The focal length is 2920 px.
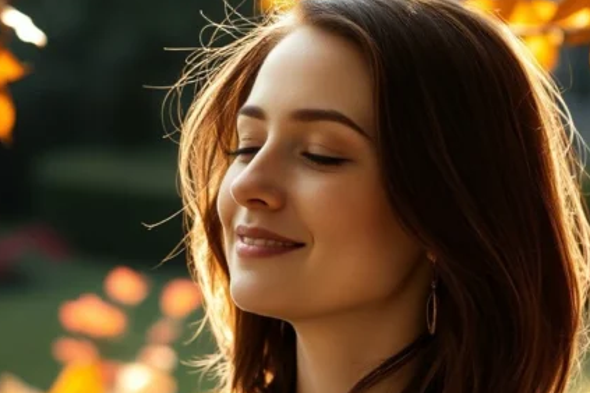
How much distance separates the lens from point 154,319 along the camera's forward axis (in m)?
22.8

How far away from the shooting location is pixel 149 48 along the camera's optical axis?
104ft

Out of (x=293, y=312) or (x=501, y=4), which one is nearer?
(x=293, y=312)

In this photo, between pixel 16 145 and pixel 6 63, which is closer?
pixel 6 63

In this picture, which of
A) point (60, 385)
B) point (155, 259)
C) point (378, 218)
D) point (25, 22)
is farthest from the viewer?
point (155, 259)

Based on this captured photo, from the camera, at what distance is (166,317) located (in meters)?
22.8

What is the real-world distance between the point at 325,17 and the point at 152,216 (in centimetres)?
2486

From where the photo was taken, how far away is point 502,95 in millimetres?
3013

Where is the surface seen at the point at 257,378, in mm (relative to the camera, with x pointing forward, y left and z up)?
(3424, 44, -214)

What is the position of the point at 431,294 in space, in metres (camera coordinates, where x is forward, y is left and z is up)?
(3.16, -0.15, -0.11)

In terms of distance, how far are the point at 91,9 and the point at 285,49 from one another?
1117 inches

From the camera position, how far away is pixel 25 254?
93.3 feet

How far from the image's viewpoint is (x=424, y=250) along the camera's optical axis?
10.1 feet

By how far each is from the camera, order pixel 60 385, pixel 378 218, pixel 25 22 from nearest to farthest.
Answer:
pixel 378 218
pixel 25 22
pixel 60 385

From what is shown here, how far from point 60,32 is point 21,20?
26994mm

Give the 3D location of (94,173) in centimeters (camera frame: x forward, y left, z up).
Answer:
(2968, 204, 23)

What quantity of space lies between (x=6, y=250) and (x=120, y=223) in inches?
104

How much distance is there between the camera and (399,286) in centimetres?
311

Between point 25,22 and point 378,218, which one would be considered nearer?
point 378,218

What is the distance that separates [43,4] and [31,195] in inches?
79.6

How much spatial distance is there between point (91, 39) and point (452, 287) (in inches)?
1138

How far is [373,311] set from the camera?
10.3 ft

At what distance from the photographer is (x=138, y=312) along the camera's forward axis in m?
23.5
